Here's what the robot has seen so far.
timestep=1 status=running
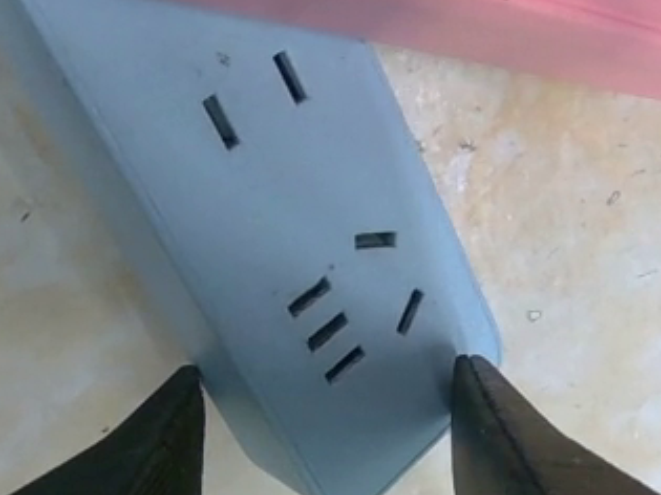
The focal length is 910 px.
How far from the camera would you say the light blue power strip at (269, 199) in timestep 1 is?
Roughly 13 cm.
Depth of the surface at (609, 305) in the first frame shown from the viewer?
19 cm, roughly.
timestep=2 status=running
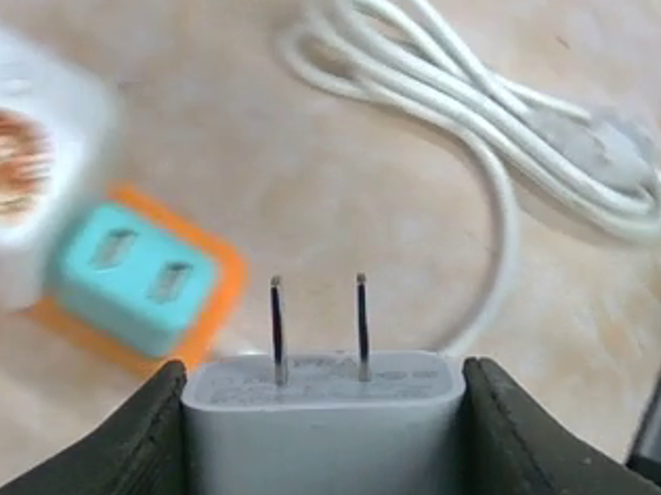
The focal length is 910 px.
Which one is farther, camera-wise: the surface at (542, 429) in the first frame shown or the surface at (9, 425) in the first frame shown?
The surface at (9, 425) in the first frame shown, I'd say.
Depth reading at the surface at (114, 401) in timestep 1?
16 cm or so.
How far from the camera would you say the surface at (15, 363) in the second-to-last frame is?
Its depth is about 16 cm.
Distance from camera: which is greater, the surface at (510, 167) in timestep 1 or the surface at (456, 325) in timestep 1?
The surface at (510, 167) in timestep 1 is farther.
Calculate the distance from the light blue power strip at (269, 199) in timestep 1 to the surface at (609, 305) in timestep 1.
About 9 cm, straight-line.
